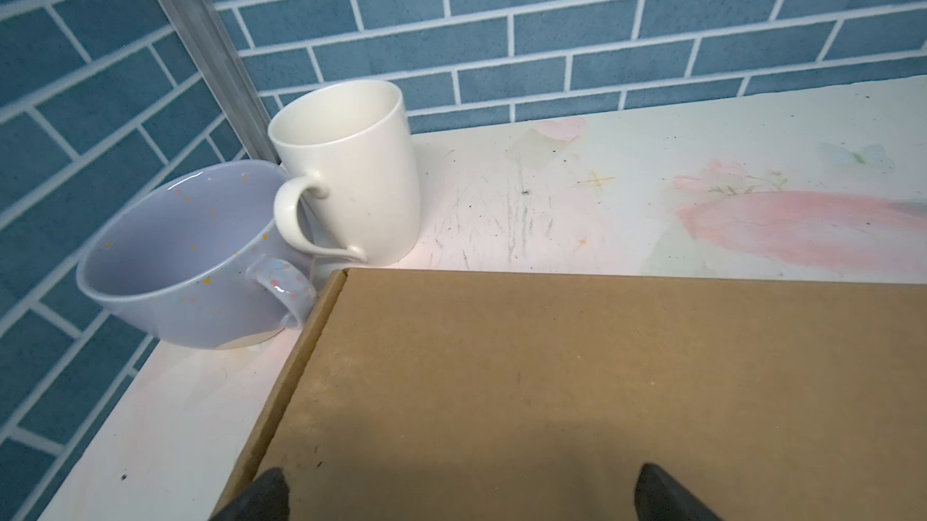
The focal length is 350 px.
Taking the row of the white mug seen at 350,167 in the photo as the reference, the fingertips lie below it.
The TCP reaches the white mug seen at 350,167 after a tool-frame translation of 5.8 cm left, 5.0 cm up and 14.2 cm forward.
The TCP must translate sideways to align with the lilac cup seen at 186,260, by 18.9 cm left.
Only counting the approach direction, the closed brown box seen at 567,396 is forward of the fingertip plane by 3.9 cm.
